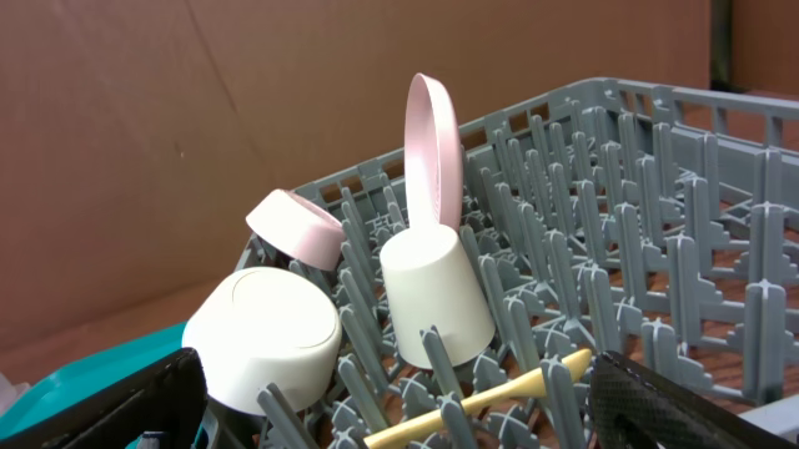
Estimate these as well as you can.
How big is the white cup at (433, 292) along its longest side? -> 4.0 inches
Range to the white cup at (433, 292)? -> 10.6 inches
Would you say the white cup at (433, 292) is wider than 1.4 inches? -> Yes
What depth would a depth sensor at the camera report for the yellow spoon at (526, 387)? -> 9.7 inches
